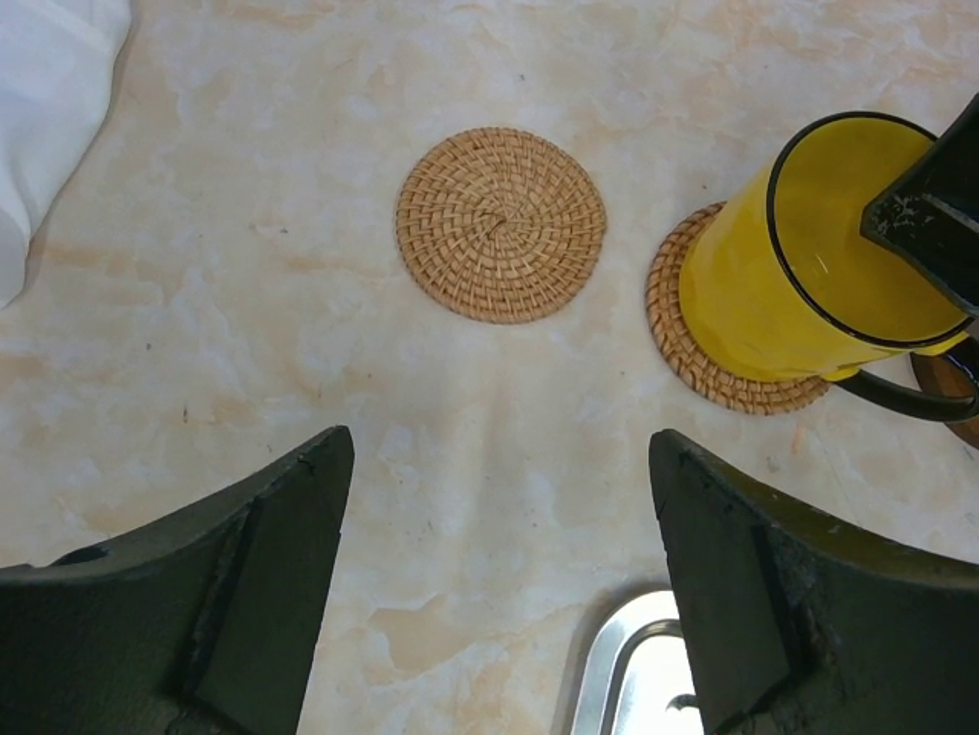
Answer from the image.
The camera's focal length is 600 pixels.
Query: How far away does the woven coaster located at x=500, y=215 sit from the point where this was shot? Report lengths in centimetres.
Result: 28.2 centimeters
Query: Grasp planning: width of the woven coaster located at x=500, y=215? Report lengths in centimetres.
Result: 9.7 centimeters
